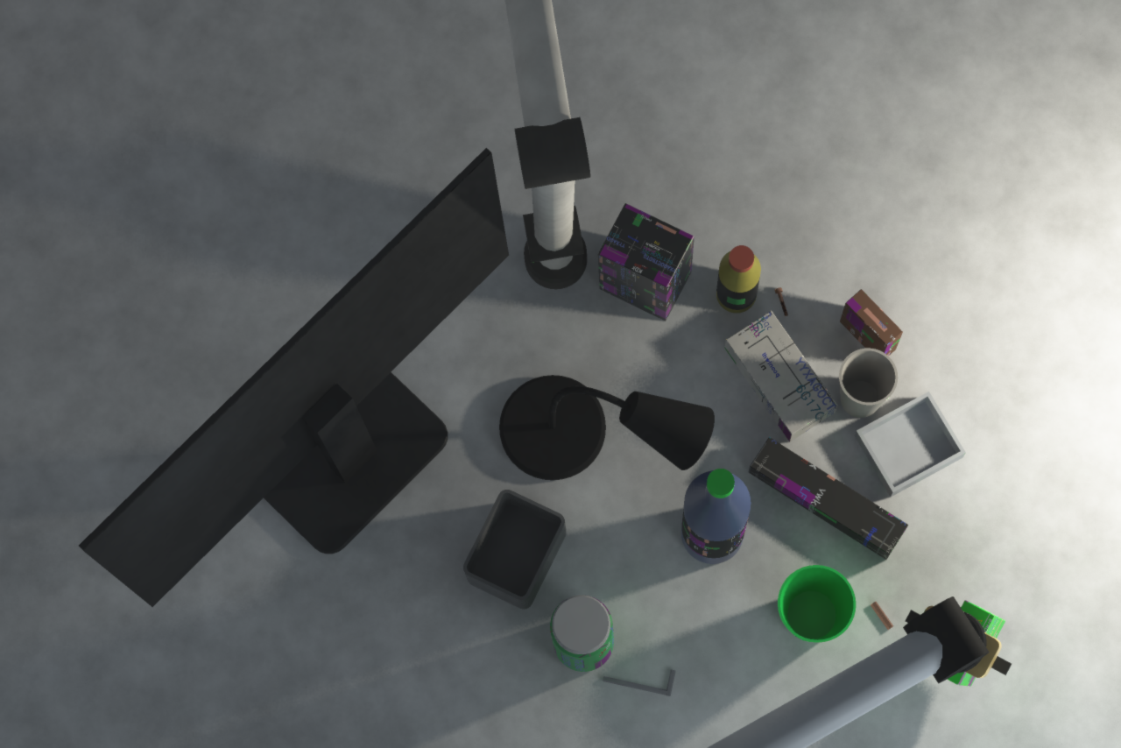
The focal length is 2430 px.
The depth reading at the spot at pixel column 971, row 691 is 9 ft.
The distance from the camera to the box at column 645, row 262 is 9 ft.
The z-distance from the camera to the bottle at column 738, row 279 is 10 ft.
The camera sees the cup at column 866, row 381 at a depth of 10 ft.
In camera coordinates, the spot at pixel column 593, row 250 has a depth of 10 ft.
